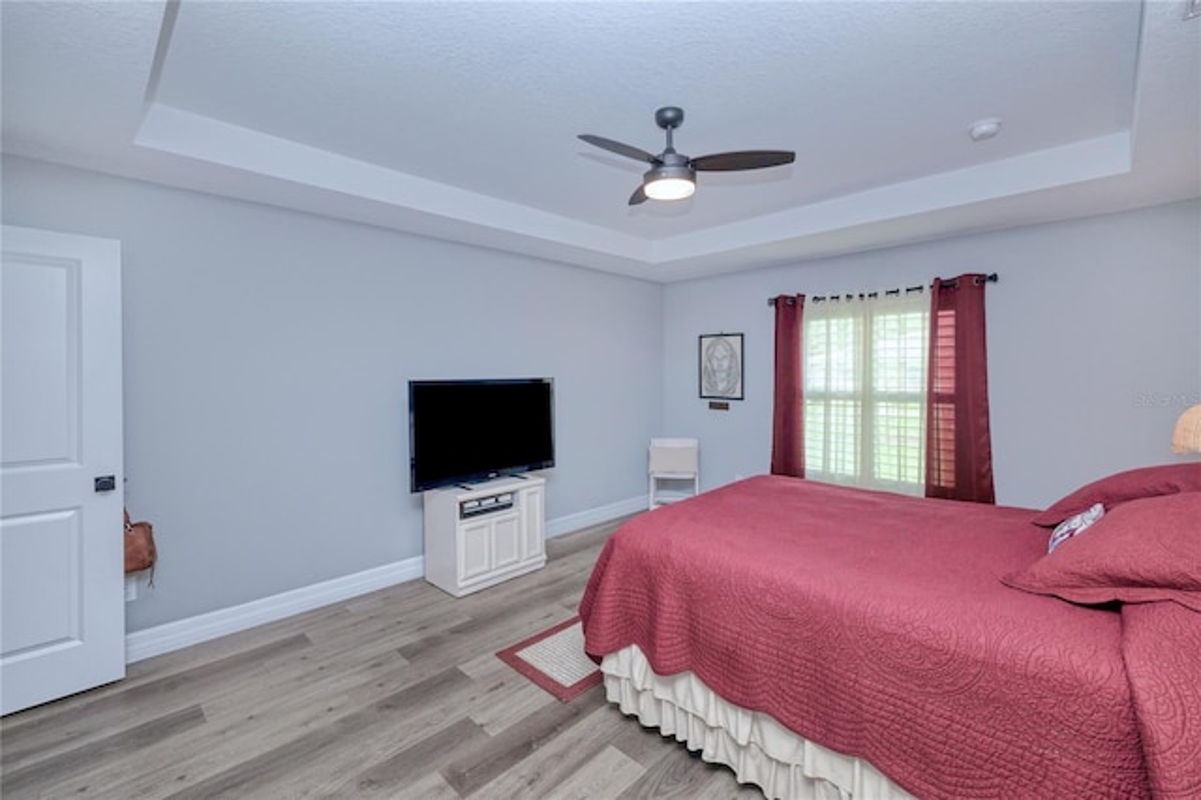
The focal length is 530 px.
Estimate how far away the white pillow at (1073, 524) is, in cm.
188.1
